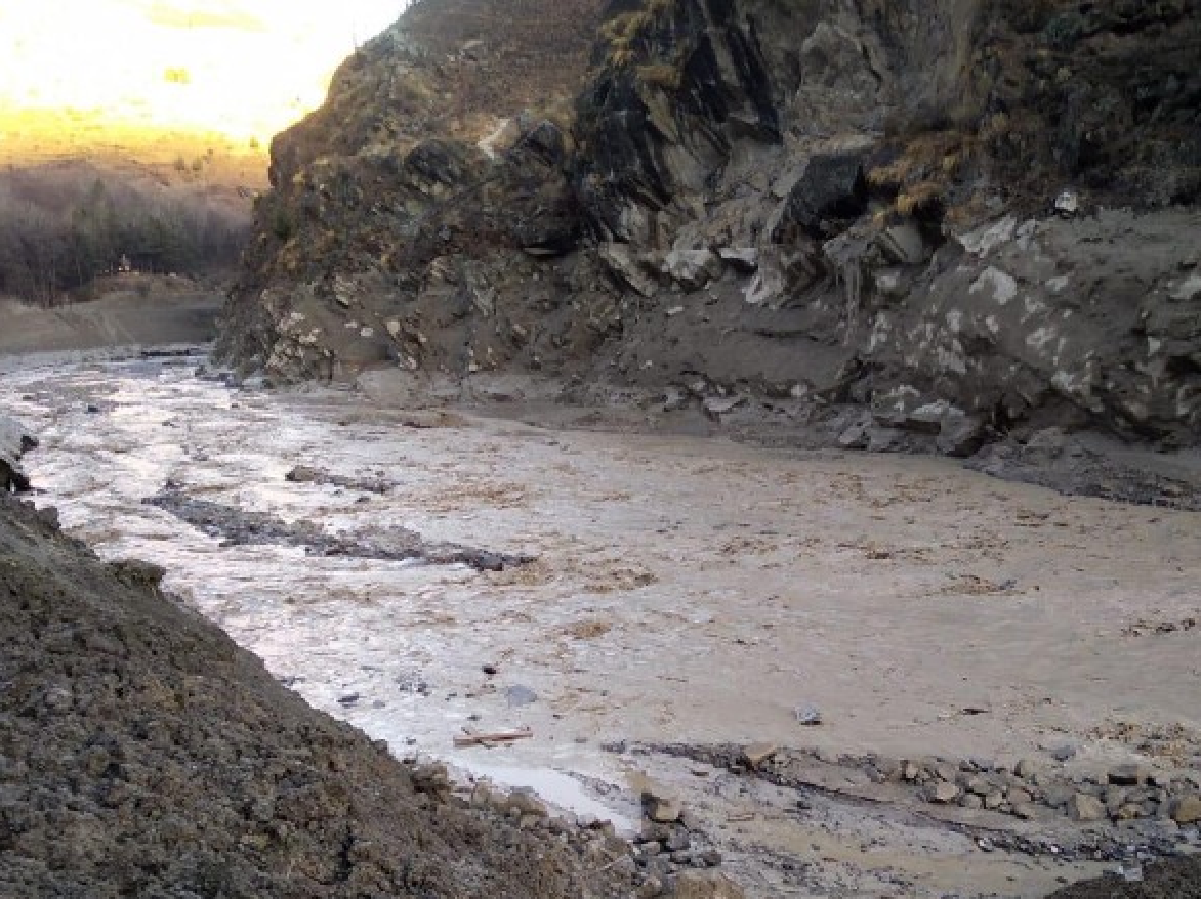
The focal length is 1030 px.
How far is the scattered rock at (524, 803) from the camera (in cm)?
474.2
